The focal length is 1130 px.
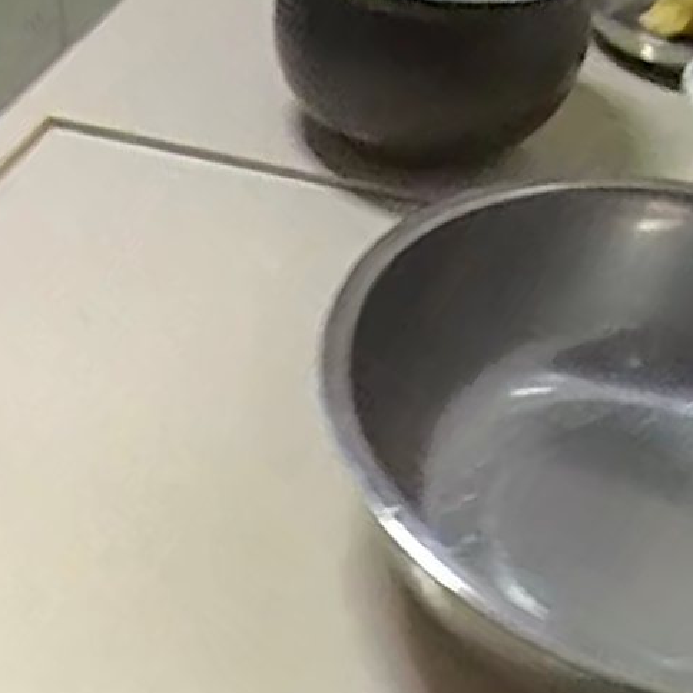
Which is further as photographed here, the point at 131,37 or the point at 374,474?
the point at 131,37

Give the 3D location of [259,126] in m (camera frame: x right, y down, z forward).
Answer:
(-0.119, -0.302, 1.550)

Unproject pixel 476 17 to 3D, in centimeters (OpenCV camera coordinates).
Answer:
(6.9, -17.5, 60.8)

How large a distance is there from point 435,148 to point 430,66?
6.4 cm

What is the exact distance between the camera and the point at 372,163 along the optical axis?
70.0cm

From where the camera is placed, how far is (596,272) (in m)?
0.532

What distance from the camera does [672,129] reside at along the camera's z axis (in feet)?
2.607

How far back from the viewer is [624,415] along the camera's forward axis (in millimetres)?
566

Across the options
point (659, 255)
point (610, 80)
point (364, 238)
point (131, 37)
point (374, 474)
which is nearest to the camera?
point (374, 474)

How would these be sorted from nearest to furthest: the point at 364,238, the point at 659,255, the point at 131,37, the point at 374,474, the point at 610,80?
the point at 374,474, the point at 659,255, the point at 364,238, the point at 610,80, the point at 131,37

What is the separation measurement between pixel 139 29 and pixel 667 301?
1191 millimetres

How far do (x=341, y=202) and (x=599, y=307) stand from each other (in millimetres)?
203

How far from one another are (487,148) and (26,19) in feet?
3.849

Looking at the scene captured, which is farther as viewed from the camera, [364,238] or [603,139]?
[603,139]

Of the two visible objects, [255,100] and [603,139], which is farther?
[255,100]

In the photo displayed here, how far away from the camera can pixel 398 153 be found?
71.0 centimetres

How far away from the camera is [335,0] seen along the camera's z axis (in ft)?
2.115

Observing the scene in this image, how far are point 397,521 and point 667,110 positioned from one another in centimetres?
51.1

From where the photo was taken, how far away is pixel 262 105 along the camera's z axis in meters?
1.601

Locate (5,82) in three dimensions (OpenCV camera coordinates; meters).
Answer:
(-0.525, -0.406, 1.715)

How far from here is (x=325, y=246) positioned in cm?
70.0

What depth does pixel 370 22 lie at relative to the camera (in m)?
0.647

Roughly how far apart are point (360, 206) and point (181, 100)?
1.039m
